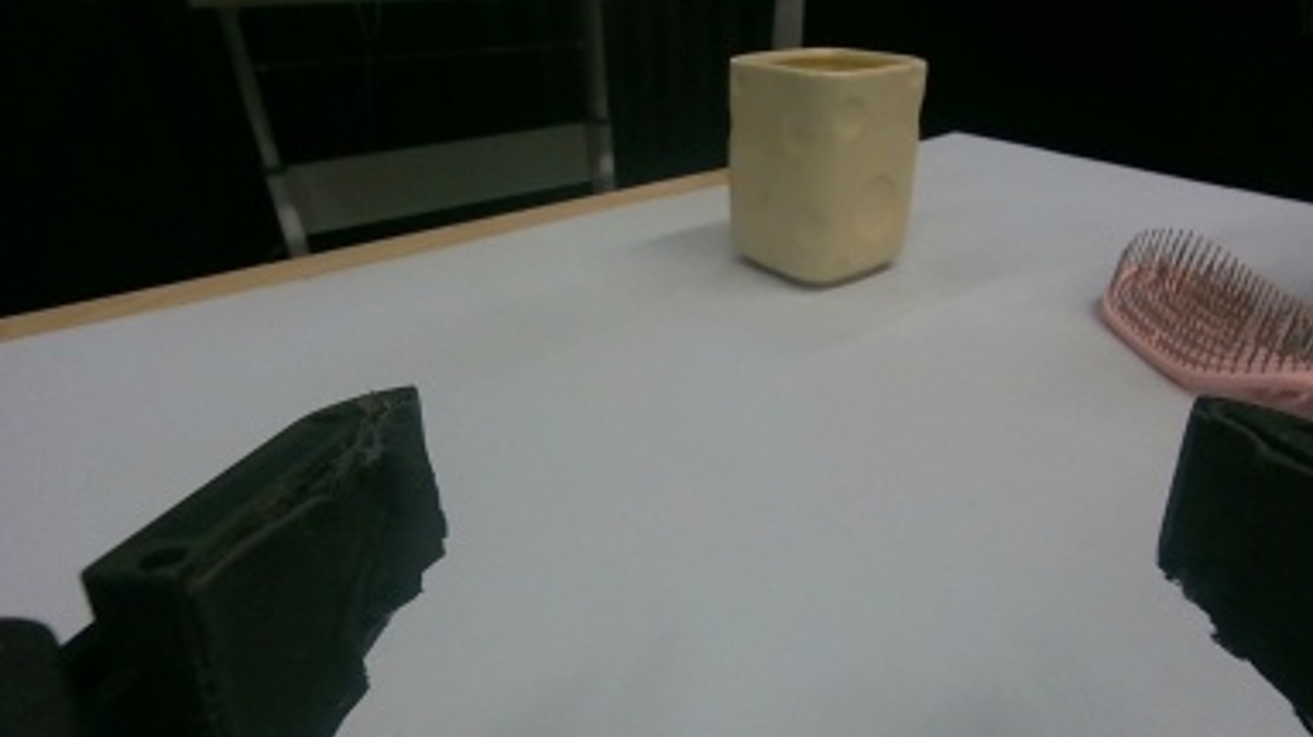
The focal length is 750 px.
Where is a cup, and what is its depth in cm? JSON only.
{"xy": [824, 101], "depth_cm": 34.9}
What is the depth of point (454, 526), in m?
0.239
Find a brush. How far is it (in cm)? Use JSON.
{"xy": [1229, 334], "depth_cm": 34.1}
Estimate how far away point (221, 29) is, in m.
1.397
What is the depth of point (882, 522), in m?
0.242
